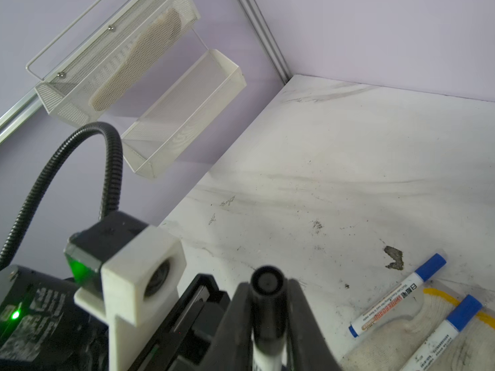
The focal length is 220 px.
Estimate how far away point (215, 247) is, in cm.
49.6
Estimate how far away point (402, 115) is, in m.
0.41
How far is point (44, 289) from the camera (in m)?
0.15
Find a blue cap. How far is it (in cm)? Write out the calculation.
Position in the image: (466, 310)
Edge pixels: (452, 325), (476, 299)
Size in pixels = sqrt((476 - 452)^2 + (325 - 299)^2) = 35 px
True size: about 3.4 cm
Depth = focal length * true size / size in pixels = 220 * 3.4 / 35 = 21.4 cm
